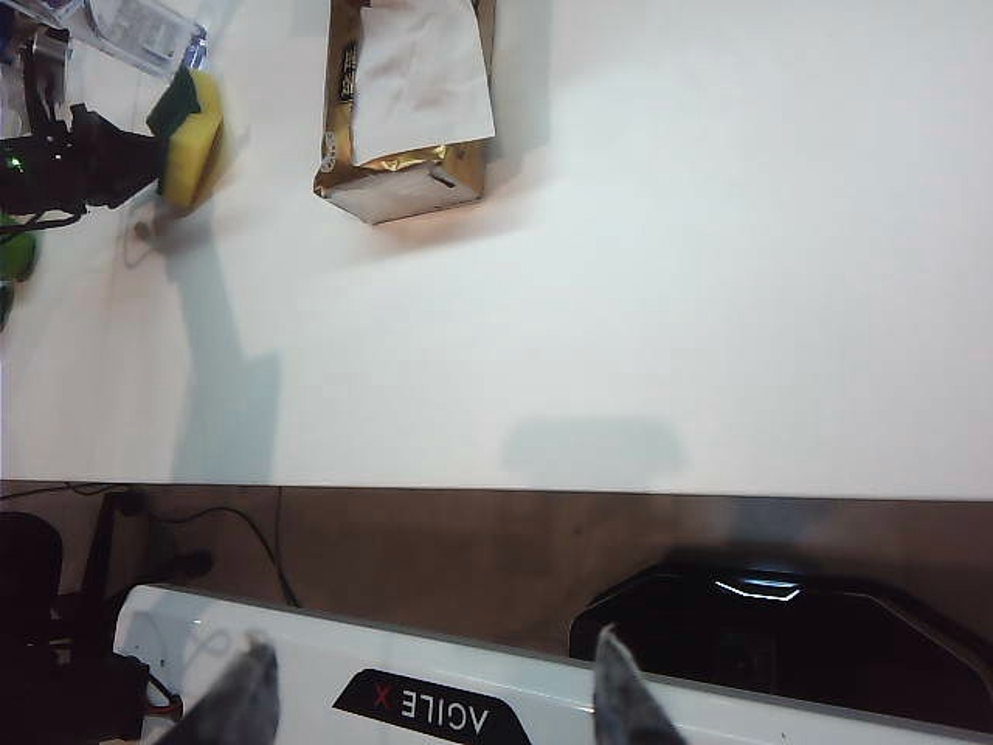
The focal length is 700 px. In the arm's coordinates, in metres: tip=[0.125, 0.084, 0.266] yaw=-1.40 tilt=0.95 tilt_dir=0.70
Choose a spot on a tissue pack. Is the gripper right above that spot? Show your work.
Tissue pack: pixel (439, 177)
Spot straight below the gripper: (968, 558)
Error right in the image ≈ -0.186 m
Error up in the image ≈ 0.216 m
Image right, in the arm's axes = (cos(yaw), sin(yaw)) = (cos(-1.40), sin(-1.40)) = (0.170, -0.985)
Image up, in the arm's axes = (-sin(yaw), cos(yaw)) = (0.985, 0.170)
Move = error right · image right + error up · image up = -0.186 · (0.170, -0.985) + 0.216 · (0.985, 0.170) = (0.181, 0.220) m
Target = tip + move = (0.125, 0.084) + (0.181, 0.220) = (0.306, 0.304) m
Distance to move = √(0.181² + 0.220²) = 0.285 m
Lined up (within 0.02 m)? 0.285 ≥ 0.02, so no
